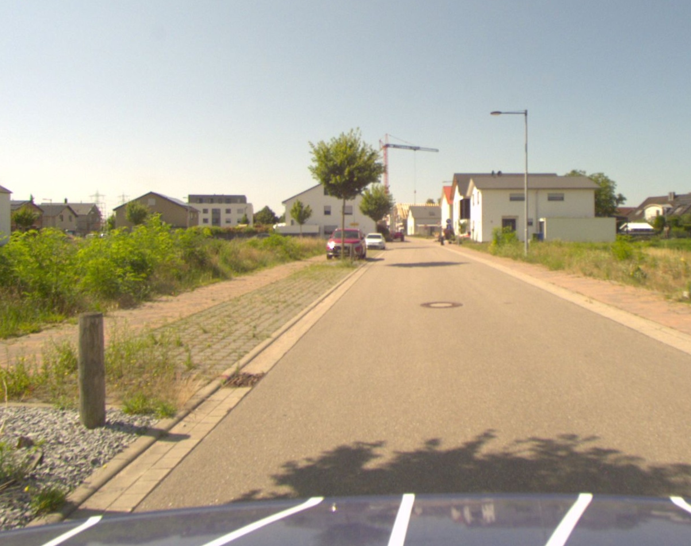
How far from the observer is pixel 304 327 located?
9.41 m

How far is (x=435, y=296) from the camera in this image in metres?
12.7

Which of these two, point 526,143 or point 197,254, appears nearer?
point 197,254

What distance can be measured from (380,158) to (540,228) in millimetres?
34984

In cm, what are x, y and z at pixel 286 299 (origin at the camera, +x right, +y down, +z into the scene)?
(-129, 59, 1264)

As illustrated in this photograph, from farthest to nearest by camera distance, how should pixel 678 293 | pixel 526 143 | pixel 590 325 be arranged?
pixel 526 143
pixel 678 293
pixel 590 325

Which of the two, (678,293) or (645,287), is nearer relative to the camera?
(678,293)

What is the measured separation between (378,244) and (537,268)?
27.9m

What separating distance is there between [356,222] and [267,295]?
5813 cm

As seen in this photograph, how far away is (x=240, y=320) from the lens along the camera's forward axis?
996 cm

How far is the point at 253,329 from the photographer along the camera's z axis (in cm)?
923

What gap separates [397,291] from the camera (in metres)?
13.8

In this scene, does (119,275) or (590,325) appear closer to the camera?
(590,325)

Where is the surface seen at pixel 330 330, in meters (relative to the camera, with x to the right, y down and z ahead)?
(-0.19, 0.95, 9.04)

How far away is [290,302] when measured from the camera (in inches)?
482

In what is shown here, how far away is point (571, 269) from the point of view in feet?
55.0

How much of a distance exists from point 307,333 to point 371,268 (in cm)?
1386

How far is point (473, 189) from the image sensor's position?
60.0 meters

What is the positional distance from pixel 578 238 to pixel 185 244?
141 ft

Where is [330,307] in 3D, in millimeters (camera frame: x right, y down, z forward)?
(-241, 736, 11651)

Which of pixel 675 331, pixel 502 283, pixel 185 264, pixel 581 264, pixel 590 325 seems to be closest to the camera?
pixel 675 331

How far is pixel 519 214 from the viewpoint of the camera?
52381 mm

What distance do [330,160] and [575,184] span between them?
38.4m
